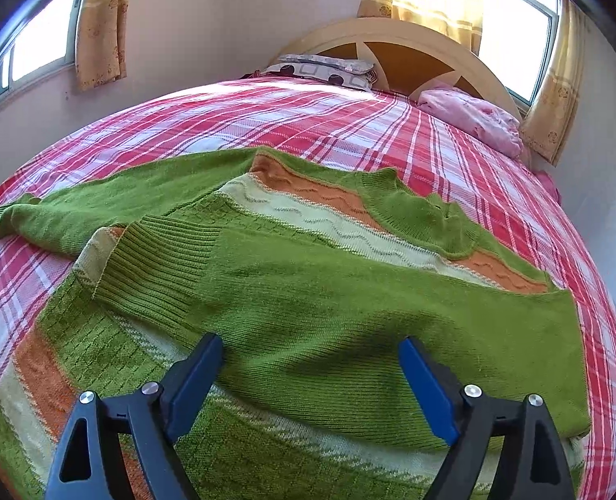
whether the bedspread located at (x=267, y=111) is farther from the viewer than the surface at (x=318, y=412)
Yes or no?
yes

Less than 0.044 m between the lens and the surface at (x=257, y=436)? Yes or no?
no

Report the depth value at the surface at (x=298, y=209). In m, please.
roughly 0.198 m

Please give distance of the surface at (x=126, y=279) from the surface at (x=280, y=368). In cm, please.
roughly 10.1 cm

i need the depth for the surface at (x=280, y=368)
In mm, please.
roughly 94 mm

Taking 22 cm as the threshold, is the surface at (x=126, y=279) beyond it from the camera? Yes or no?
no

